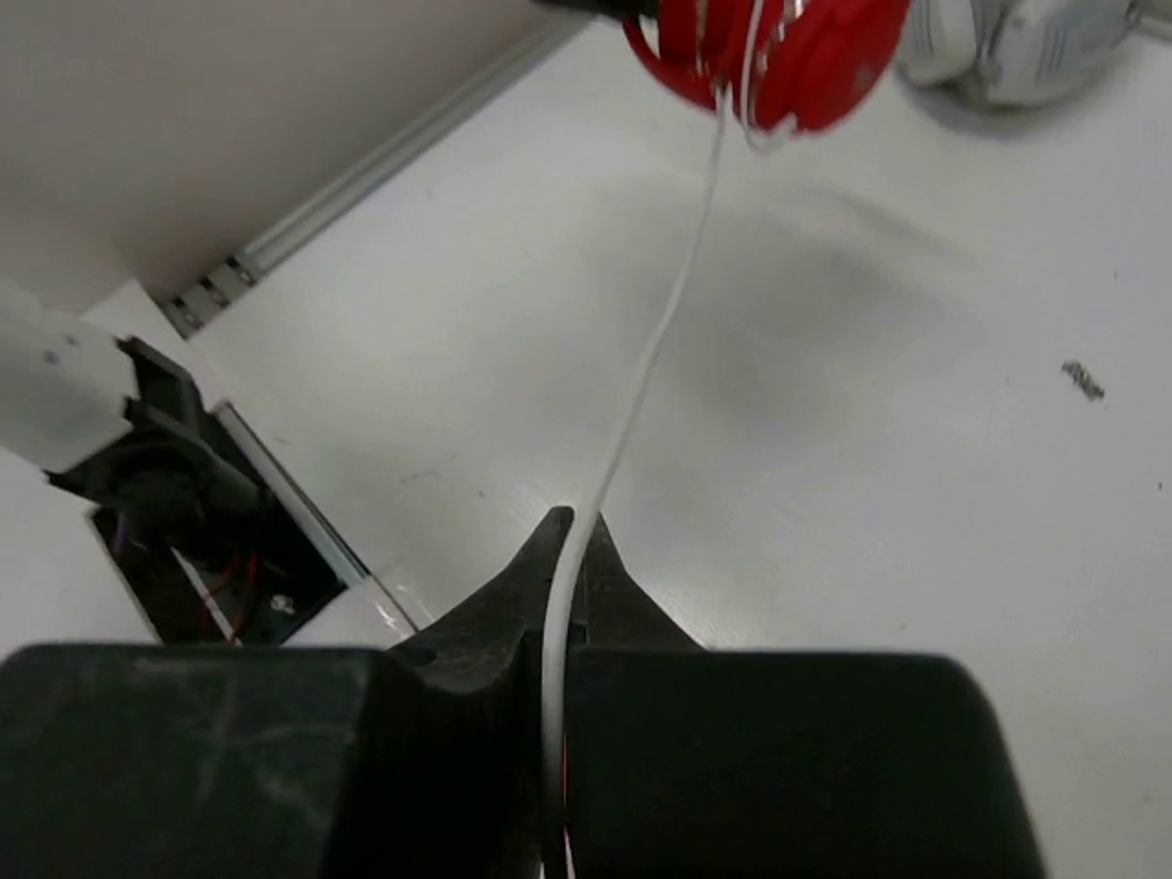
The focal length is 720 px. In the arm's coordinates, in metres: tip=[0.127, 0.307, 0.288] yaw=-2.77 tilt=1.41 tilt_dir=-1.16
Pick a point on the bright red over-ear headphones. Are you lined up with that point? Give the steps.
Bright red over-ear headphones: at (824, 50)
Going straight down, the gripper lands at: (706, 726)
Gap right in the picture ≈ 0.091 m
Gap up in the picture ≈ 0.252 m
Picture right, in the arm's axes = (cos(yaw), sin(yaw)) = (cos(-2.77), sin(-2.77)) = (-0.932, -0.363)
Picture up, in the arm's axes = (-sin(yaw), cos(yaw)) = (0.363, -0.932)
Move = gap right × picture right + gap up × picture up = 0.091 × (-0.932, -0.363) + 0.252 × (0.363, -0.932) = (0.007, -0.268) m
Target = tip + move = (0.127, 0.307) + (0.007, -0.268) = (0.134, 0.039) m
Distance to move = √(0.007² + (-0.268)²) = 0.268 m
Lined up (within 0.02 m)? 0.268 ≥ 0.02, so no
